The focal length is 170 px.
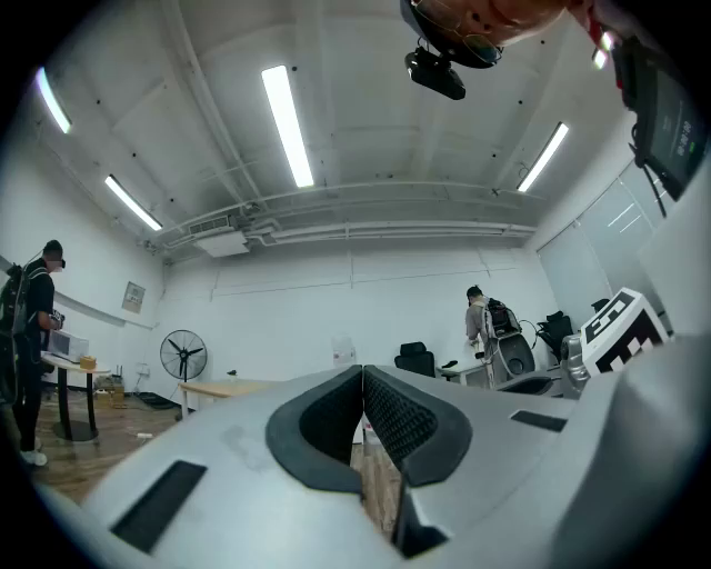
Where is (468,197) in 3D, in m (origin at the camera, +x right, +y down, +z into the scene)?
(2.086, -1.662, 2.676)

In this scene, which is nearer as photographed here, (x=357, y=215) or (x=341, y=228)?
(x=341, y=228)

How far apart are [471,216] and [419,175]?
1.268 m

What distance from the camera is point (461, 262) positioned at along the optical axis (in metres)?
2.680

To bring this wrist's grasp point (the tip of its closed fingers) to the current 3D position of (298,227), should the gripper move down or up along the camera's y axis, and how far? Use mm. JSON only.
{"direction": "up", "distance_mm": 894}

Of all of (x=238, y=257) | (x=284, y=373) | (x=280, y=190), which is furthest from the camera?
(x=238, y=257)

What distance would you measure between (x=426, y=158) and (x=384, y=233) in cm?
137.3

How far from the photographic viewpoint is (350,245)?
2.822m

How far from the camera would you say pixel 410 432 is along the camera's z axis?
0.061 meters

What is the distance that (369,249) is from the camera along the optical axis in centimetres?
277.8

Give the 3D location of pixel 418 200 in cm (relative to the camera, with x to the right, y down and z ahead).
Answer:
(94.5, -133.6, 244.7)

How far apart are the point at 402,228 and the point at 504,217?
7.811 ft

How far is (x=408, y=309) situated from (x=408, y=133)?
256.1 cm

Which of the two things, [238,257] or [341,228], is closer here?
[341,228]

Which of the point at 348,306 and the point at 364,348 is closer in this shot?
the point at 364,348

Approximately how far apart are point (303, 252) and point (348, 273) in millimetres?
886

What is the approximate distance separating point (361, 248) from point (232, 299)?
236.2 centimetres

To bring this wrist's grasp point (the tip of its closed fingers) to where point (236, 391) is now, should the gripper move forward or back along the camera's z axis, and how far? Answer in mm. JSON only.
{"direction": "forward", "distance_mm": 1126}

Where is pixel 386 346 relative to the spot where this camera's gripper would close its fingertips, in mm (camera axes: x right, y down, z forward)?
(352, 785, 2050)

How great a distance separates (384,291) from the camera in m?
2.471

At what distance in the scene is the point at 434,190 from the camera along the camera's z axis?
8.554 feet

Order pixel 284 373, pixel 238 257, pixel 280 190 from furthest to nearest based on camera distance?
1. pixel 238 257
2. pixel 280 190
3. pixel 284 373

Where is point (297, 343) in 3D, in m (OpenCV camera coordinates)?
(-0.861, 0.837, 2.180)

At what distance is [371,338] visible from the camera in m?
2.207

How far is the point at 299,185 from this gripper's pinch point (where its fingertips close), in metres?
1.985

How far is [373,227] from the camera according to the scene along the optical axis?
2.345 metres

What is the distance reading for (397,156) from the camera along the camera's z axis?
2211 millimetres
